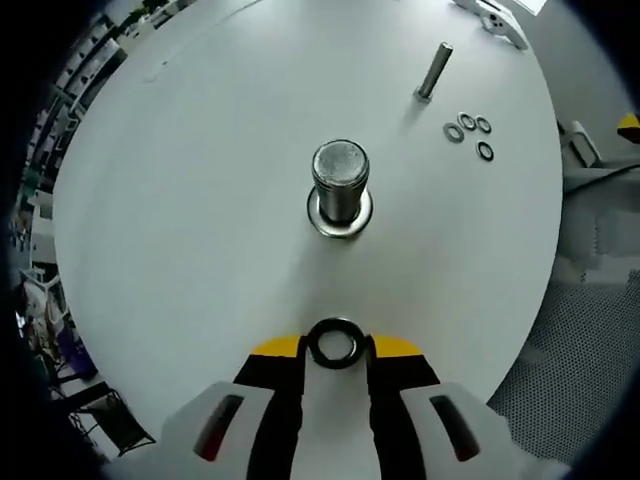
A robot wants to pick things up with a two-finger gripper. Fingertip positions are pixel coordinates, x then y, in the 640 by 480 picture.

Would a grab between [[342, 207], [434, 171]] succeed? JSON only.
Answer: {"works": false, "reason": "finger_hits_object"}

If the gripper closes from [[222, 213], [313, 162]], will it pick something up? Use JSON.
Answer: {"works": false, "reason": "finger_hits_object"}

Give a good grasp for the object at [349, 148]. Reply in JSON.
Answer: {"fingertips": [[284, 199], [394, 188]]}

